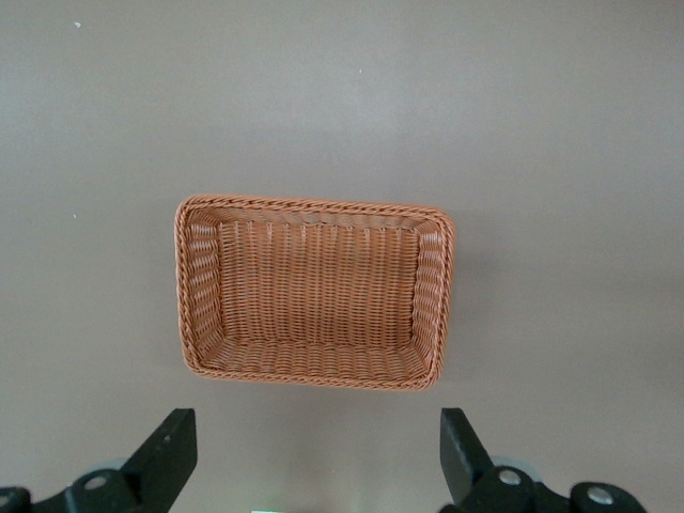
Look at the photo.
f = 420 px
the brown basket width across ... 240 mm
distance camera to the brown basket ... 579 mm
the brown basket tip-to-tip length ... 341 mm
